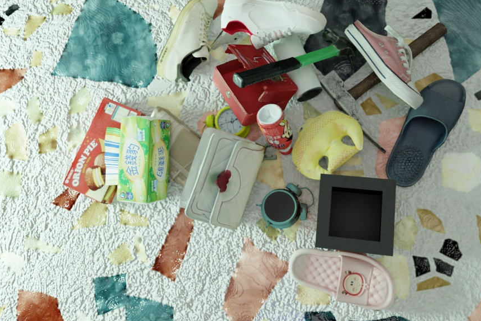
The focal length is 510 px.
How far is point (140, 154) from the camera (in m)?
1.106
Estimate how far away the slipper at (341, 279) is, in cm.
106.7
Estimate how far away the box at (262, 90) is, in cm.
117.0
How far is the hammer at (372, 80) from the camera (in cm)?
115.0
